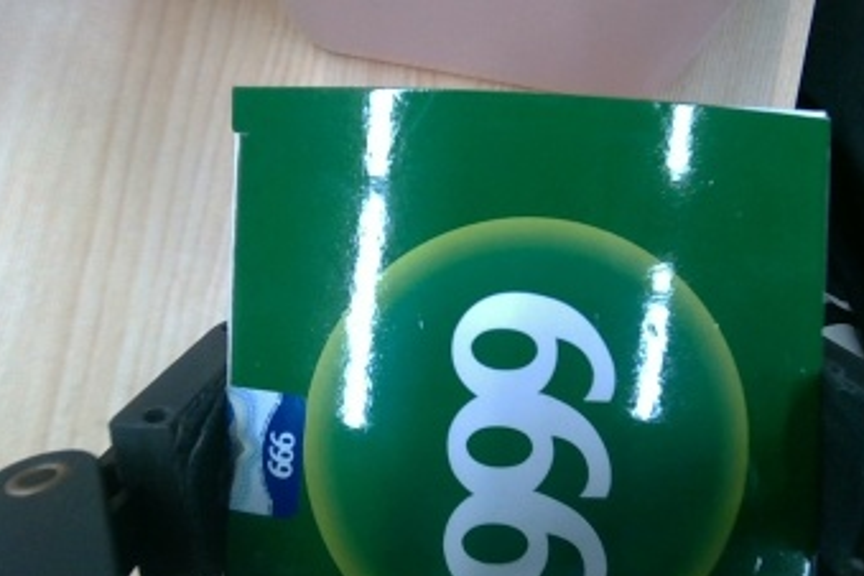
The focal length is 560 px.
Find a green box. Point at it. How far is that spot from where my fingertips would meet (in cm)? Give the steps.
Where the fingertips would meet: pixel (490, 342), depth ≈ 11.4 cm
Green box: pixel (531, 261), depth ≈ 7.1 cm
Ahead = object depth − fingertip depth = 7.1 − 11.4 = -4.3 cm
Right of the fingertips ≈ 0.2 cm
Down from the fingertips ≈ -1.3 cm
Straight-line distance = √(ahead² + right² + down²) = √((-4.3)² + 0.2² + (-1.3)²) = 4.5 cm
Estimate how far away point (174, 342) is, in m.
0.212
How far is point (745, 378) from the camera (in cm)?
7.1
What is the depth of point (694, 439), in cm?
7.1
